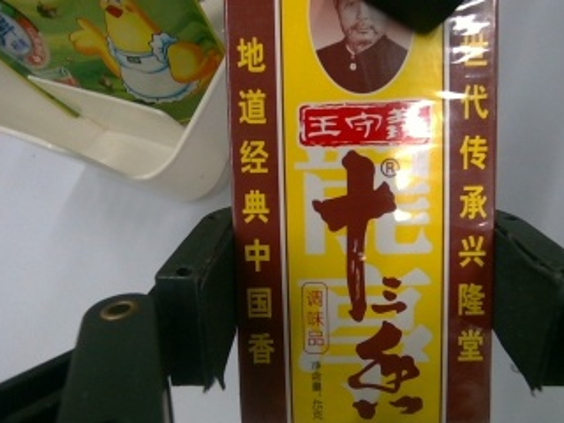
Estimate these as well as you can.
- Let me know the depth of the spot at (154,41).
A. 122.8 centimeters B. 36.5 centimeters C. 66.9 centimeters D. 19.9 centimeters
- D
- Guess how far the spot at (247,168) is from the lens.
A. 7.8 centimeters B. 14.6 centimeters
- A
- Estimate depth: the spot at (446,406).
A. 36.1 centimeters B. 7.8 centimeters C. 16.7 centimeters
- B
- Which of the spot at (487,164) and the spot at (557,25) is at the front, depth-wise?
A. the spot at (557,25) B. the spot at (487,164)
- B
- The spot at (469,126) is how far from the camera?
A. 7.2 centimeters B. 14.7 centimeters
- A
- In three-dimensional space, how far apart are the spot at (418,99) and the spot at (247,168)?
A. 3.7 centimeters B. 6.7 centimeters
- A
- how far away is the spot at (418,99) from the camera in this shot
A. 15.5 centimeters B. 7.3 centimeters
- B
